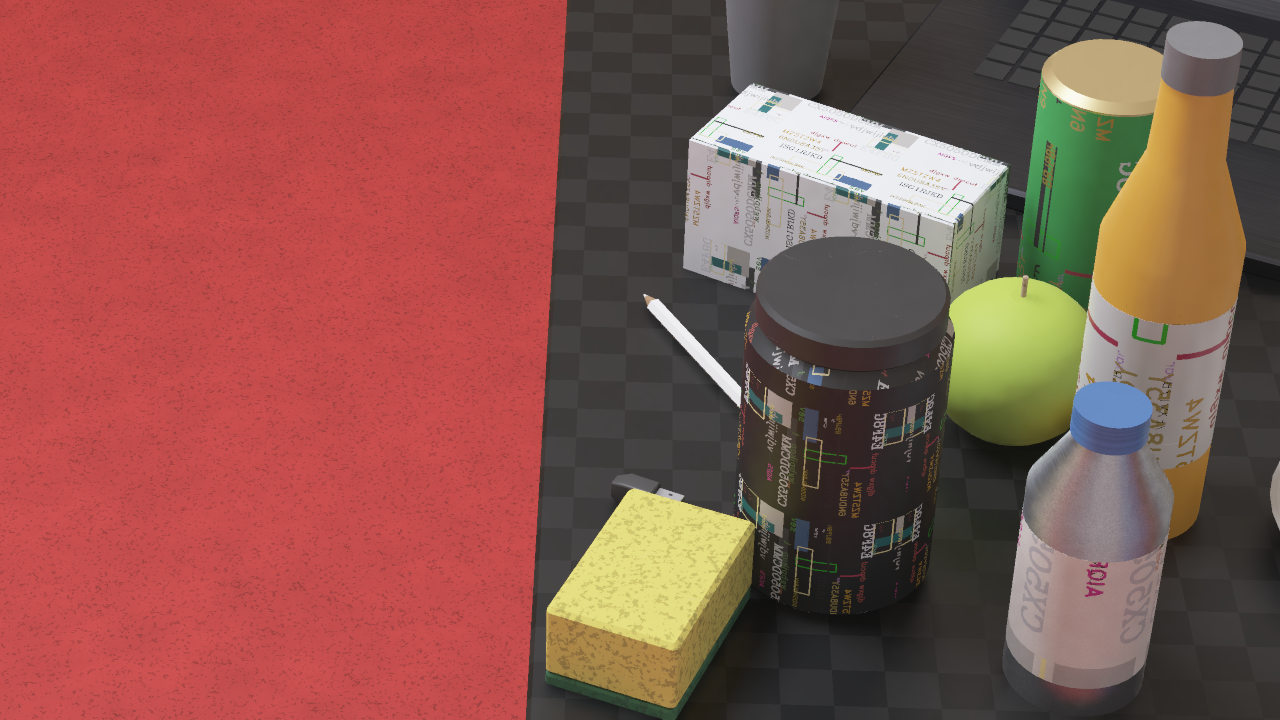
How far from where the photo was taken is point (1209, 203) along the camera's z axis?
1.189 metres

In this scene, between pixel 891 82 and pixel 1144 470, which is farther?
pixel 891 82

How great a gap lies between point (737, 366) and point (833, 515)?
0.631ft

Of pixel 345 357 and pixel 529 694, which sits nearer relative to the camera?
pixel 529 694

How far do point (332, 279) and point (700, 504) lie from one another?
1.725 m

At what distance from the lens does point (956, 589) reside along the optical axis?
124.8 cm

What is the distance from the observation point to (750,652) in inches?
47.69

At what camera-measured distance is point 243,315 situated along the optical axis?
2.920m

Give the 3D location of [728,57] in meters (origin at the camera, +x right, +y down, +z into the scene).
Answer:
(0.048, -0.164, 1.604)

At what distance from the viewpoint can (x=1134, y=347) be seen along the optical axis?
4.004ft

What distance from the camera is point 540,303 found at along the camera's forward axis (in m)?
2.952

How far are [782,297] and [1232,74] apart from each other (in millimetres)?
197

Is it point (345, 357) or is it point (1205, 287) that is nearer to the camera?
point (1205, 287)

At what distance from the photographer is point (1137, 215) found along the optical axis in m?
1.198

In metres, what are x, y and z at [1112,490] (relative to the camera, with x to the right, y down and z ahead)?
(0.180, 0.050, 1.130)

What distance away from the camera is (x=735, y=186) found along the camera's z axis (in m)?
1.394

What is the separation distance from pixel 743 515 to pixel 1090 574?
0.156 metres
